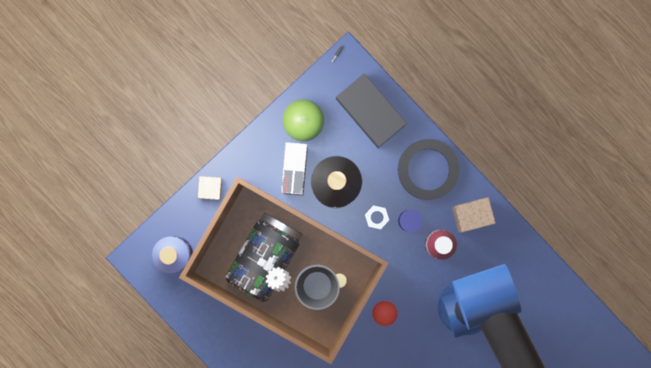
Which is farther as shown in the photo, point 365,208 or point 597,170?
point 597,170

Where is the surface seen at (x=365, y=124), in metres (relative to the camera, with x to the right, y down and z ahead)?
(0.073, -0.107, 3.216)

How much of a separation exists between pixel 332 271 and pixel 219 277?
221mm

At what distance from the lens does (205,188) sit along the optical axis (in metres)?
3.24

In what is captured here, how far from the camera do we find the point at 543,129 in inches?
153.17

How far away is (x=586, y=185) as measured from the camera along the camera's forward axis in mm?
3888

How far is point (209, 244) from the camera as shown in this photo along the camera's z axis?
10.718 feet

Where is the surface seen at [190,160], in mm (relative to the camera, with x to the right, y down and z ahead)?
(-294, -51, 3889)

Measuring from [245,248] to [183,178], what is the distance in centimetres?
71.3

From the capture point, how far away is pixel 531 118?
3.89 m

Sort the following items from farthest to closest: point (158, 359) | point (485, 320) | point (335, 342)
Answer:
1. point (158, 359)
2. point (335, 342)
3. point (485, 320)

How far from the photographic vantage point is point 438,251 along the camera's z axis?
314.1 cm

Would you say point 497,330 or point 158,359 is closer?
point 497,330

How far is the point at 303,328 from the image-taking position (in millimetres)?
3271

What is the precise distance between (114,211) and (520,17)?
38.69 inches

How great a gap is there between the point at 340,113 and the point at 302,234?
240mm

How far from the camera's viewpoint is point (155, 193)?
153.07 inches

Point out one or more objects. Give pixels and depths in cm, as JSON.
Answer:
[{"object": "bottle", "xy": [336, 182], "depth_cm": 296.9}, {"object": "box", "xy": [473, 215], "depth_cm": 318.4}]
